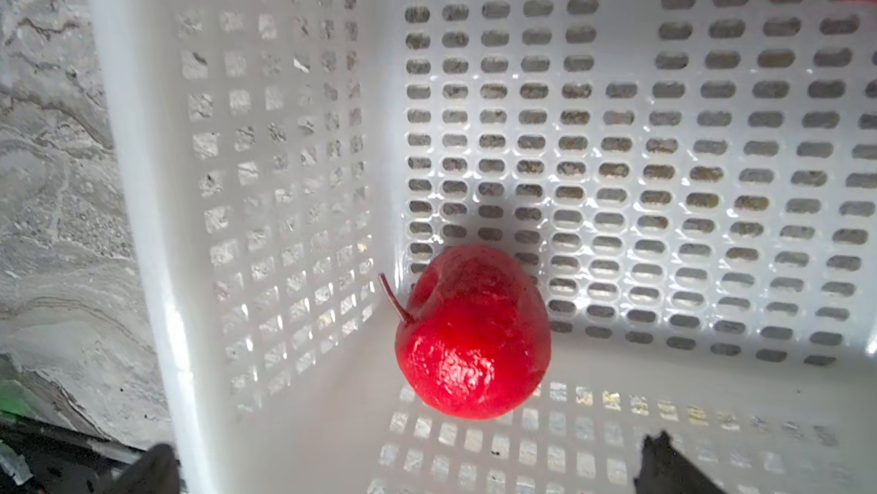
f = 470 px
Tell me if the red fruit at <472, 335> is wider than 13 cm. no
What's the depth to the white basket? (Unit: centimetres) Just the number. 19.0
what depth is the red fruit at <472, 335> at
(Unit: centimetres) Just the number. 15.8
